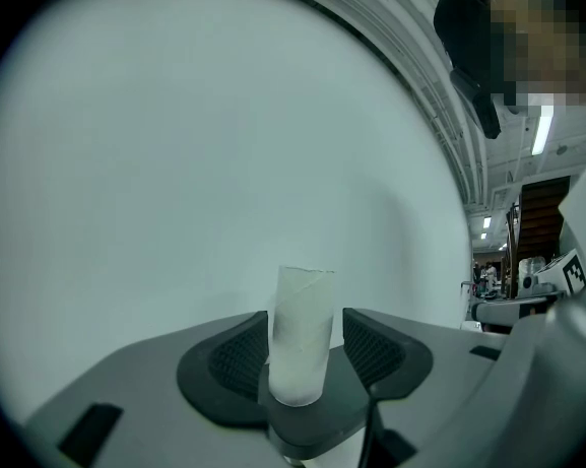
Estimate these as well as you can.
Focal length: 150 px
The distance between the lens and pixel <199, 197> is 0.124 metres.
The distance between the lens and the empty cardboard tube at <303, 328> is 0.082 metres.
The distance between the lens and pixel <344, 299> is 0.186 metres.
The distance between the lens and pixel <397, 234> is 0.275 metres.
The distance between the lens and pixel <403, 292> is 0.267 metres.
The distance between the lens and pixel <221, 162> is 0.136 metres.
